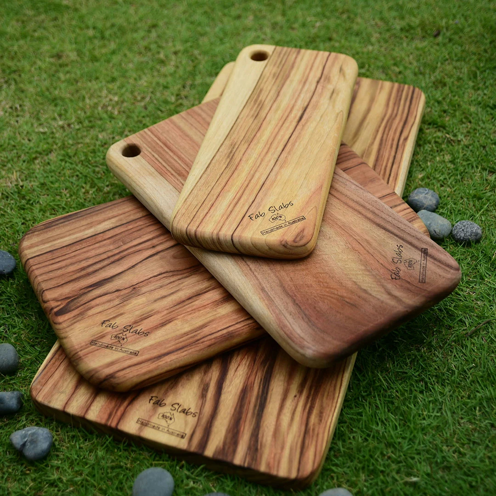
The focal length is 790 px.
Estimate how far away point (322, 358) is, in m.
0.745
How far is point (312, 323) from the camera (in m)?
0.762
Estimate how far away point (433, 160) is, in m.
1.033
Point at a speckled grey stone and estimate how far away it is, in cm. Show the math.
Pixel: (32, 442)
Opposite edges: (8, 438), (51, 444)
Size in the image = sqrt((51 - 8)**2 + (444 - 438)**2) = 43 px
Physical size ~ 4.3 cm
Distance from the camera = focal length * physical size / size in the image = 790 * 4.3 / 43 = 79.0 cm
